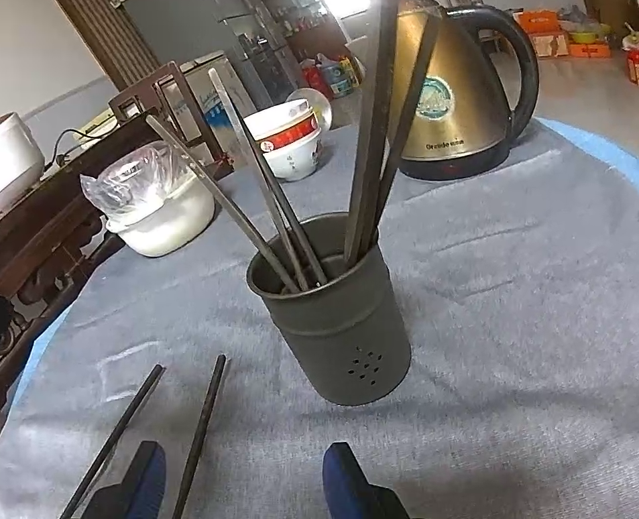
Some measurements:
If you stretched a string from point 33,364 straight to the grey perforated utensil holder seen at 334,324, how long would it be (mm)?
approx. 520 mm

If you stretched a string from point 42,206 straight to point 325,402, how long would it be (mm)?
approx. 651 mm

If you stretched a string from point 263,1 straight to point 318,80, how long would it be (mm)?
approx. 1118 mm

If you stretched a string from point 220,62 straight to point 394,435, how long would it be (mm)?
approx. 2598 mm

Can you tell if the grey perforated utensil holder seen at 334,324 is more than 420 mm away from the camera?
no

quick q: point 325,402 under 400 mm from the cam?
yes

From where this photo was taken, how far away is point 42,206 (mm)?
approx. 628 mm

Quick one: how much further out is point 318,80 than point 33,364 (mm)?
approx. 3433 mm

